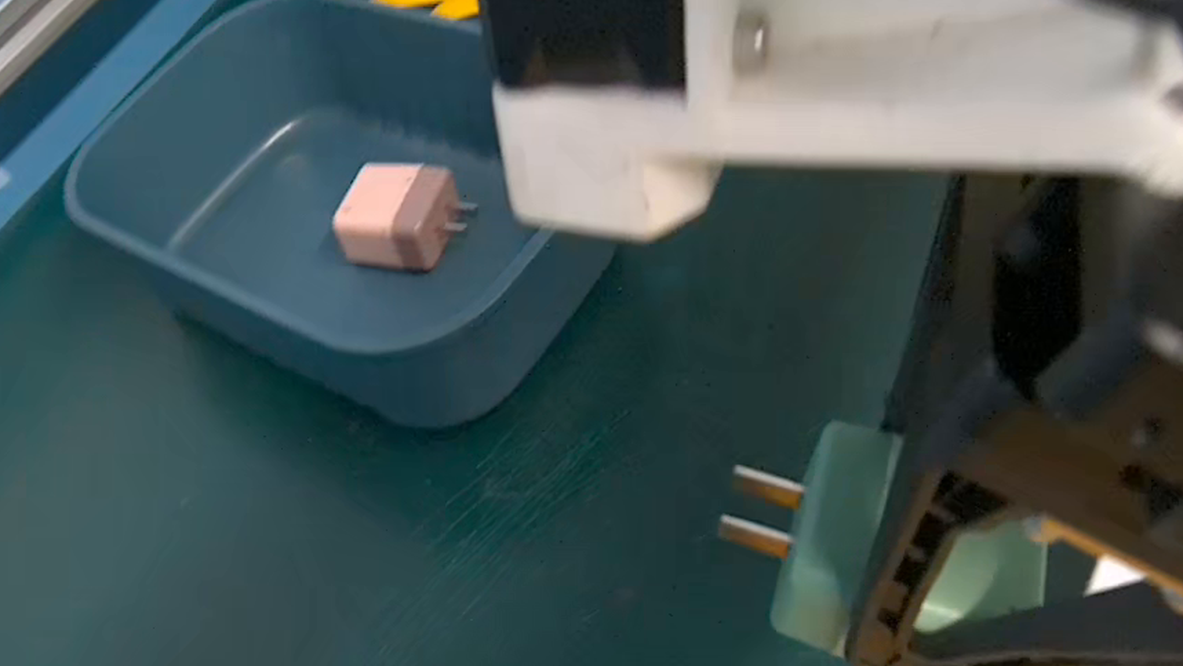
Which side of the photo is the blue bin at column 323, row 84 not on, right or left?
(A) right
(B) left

A

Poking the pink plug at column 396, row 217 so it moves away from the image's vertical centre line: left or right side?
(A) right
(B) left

A

